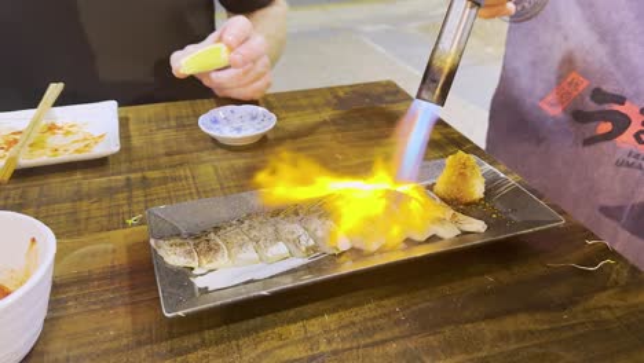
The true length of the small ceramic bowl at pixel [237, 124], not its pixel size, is 0.08 m.
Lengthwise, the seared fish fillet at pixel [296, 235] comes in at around 0.26 m.
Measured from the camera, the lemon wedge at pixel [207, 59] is 0.74 m away.
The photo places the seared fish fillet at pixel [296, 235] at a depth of 0.59 m.
